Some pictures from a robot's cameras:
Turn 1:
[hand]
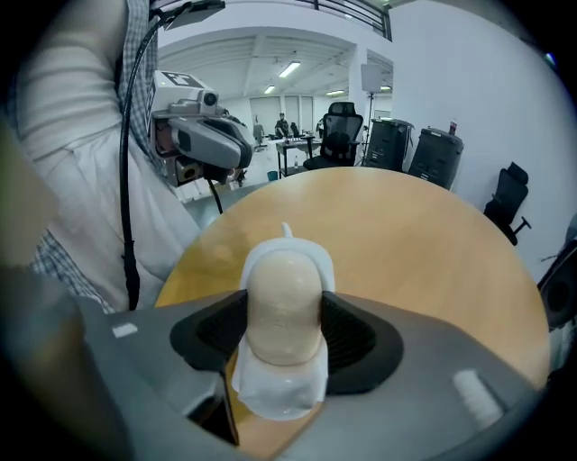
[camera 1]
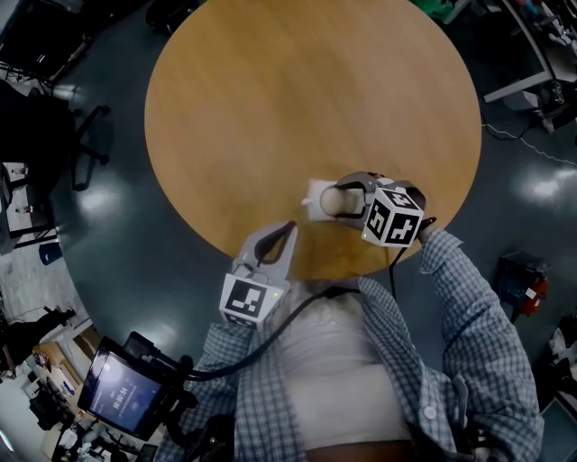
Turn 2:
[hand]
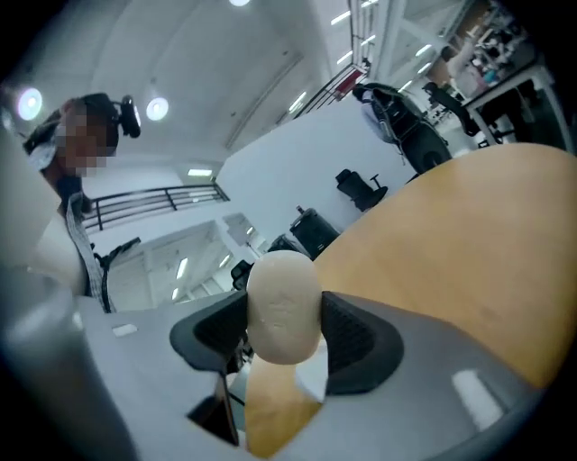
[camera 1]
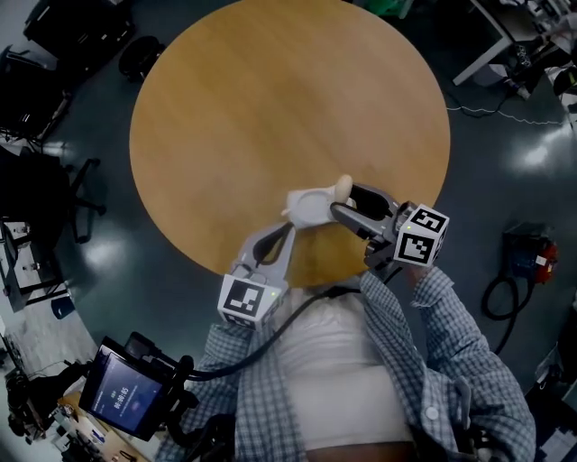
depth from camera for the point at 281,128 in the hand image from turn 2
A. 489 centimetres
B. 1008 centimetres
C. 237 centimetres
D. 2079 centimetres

C. 237 centimetres

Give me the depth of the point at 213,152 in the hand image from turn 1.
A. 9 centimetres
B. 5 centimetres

A. 9 centimetres

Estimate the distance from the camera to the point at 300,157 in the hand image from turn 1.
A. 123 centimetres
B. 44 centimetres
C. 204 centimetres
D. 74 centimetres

C. 204 centimetres

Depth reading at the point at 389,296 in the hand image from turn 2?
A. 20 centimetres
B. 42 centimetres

A. 20 centimetres

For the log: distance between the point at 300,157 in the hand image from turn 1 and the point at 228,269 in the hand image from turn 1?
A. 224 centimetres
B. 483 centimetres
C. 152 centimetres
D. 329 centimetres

A. 224 centimetres

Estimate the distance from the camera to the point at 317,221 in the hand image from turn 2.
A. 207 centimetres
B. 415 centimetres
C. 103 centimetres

A. 207 centimetres

